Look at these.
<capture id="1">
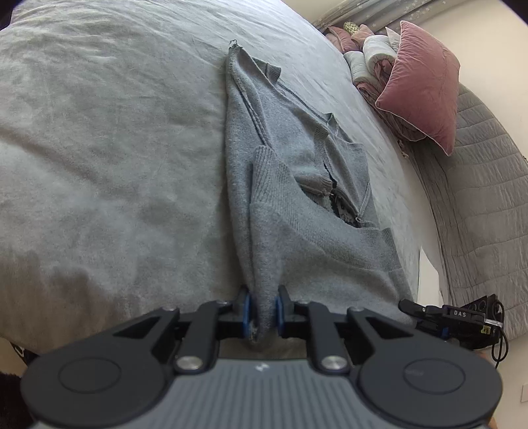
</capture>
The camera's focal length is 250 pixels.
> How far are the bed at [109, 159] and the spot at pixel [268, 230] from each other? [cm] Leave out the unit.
11.8
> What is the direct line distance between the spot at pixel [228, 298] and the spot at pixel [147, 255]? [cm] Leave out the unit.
6.2
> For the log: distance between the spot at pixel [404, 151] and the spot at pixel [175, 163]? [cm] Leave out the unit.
117.5
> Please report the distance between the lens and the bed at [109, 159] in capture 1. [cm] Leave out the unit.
13.7
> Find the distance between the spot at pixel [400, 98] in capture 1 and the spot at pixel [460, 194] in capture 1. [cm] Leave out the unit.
50.4
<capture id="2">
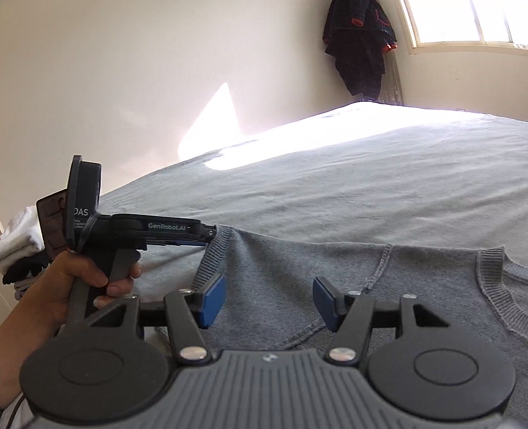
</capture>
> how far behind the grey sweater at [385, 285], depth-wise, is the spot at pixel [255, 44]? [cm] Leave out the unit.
135.2
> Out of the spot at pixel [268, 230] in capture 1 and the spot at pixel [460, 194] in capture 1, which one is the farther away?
spot at pixel [460, 194] in capture 1
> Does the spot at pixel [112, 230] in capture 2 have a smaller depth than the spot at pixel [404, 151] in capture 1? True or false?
true
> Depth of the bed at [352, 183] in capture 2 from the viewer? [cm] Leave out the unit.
41.1
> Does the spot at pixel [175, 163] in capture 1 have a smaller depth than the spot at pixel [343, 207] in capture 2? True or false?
true
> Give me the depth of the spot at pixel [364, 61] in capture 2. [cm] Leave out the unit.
169.3
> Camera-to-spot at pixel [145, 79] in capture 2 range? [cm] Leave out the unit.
123.7
